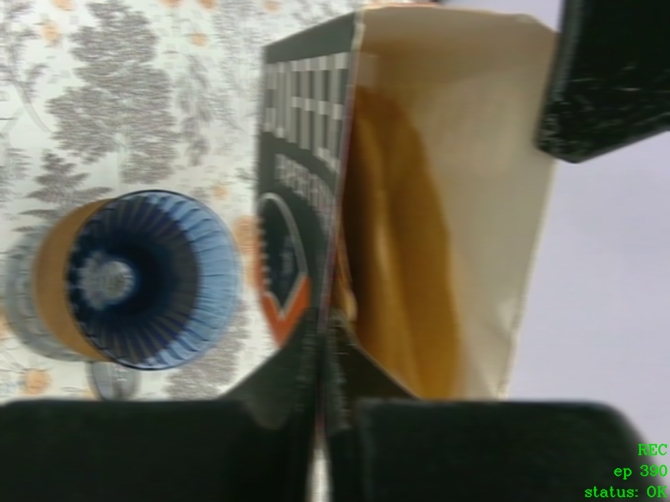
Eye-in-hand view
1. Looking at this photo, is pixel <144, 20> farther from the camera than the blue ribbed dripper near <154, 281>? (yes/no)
yes
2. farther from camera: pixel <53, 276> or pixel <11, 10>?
pixel <11, 10>
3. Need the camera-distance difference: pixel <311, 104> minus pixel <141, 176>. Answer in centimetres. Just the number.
-26.2
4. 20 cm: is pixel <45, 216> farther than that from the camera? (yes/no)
yes
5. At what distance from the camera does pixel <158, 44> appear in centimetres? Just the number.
41.1
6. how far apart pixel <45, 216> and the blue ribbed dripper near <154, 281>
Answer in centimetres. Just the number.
11.6
